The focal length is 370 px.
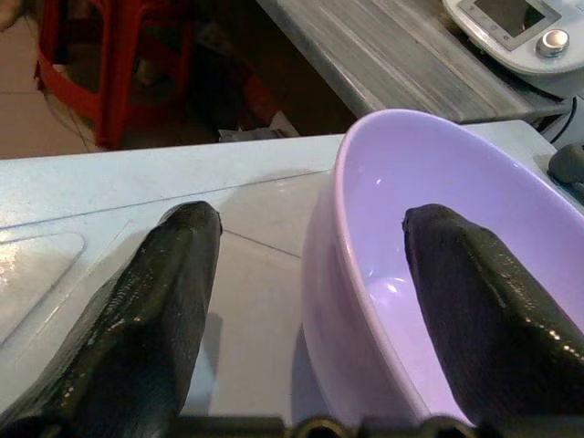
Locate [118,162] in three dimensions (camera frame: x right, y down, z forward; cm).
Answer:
(-6.7, -1.9, 14.1)

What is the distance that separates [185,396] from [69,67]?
128.1cm

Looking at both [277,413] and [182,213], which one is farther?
[277,413]

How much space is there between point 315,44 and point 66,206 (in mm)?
263

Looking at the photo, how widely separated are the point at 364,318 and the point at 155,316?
0.04 meters

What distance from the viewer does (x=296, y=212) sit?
0.17 metres

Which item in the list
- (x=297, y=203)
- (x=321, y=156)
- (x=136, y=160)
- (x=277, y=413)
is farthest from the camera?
(x=321, y=156)

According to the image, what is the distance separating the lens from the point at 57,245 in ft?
0.37

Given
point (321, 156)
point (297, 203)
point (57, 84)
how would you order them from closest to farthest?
1. point (297, 203)
2. point (321, 156)
3. point (57, 84)

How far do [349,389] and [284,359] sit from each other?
0.150 ft

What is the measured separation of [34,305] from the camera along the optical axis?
0.324 ft

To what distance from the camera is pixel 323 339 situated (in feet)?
0.32

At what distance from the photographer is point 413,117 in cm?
13.8

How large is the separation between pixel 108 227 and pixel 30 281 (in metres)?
0.03

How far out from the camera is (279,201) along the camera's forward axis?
170 mm

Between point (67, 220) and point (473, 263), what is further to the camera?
point (67, 220)

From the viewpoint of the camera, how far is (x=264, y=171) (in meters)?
0.18

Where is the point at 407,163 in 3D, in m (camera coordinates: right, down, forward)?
(0.046, -0.020, 0.149)

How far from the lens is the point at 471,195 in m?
0.17

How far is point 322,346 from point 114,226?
7.9 cm

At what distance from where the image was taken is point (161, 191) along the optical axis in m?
0.14

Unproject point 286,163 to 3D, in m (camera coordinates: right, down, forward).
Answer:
(-0.003, -0.026, 0.190)
